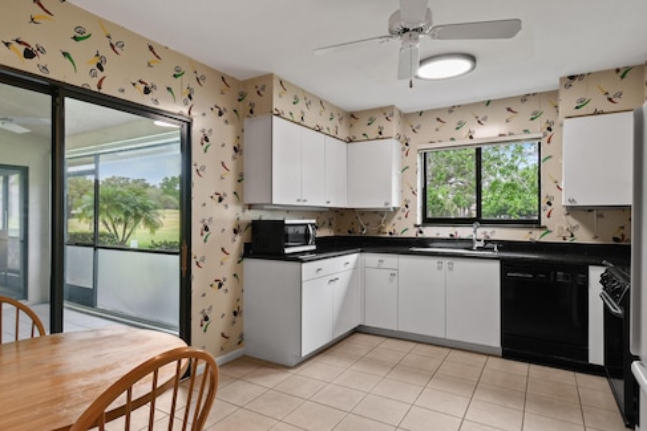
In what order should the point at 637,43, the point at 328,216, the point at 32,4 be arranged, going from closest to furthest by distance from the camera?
1. the point at 32,4
2. the point at 637,43
3. the point at 328,216

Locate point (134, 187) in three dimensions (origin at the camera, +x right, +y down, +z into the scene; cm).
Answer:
(-149, -22, 297)

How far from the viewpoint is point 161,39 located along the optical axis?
2679mm

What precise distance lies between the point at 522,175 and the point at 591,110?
893 mm

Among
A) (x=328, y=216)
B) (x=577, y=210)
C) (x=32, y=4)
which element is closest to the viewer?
(x=32, y=4)

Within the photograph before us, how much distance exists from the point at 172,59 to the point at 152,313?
2.06 meters

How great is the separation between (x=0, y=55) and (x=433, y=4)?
2.37 metres

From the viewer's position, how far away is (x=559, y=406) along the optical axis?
265 cm

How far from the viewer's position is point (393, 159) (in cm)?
443

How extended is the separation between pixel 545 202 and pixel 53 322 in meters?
4.20

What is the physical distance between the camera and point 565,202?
3.51 meters

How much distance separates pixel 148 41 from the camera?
266cm

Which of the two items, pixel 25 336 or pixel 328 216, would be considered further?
pixel 328 216

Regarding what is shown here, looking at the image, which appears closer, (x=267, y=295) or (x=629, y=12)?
(x=629, y=12)

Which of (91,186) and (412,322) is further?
(412,322)

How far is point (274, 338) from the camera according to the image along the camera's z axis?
10.9ft

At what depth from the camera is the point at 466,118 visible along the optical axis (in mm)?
4359

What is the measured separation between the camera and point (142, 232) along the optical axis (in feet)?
10.1

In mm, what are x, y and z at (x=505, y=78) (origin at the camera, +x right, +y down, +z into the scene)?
(1616, -1221, 3574)

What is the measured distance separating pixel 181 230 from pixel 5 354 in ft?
5.34

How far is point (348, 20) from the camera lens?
2479 mm

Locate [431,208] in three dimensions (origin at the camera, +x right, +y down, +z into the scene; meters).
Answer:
(1.25, -0.07, 4.63)

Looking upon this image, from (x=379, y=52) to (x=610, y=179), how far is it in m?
2.20
